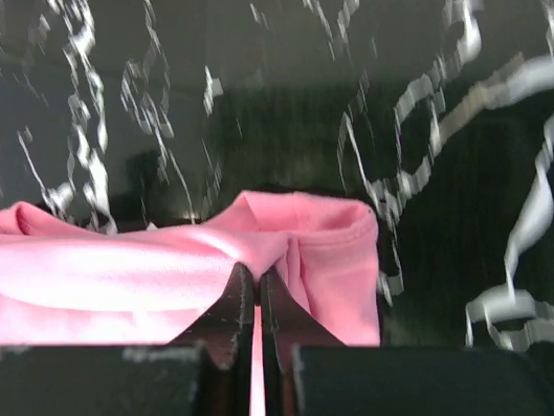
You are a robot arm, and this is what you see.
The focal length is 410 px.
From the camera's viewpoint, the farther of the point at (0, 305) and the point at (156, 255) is the point at (0, 305).
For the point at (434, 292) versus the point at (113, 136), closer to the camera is the point at (434, 292).
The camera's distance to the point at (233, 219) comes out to 7 inches.
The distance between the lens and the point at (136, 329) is 8 inches.
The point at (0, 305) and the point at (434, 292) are 9 inches apart.
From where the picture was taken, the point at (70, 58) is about 8 inches away.
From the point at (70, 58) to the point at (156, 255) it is 5 inches.
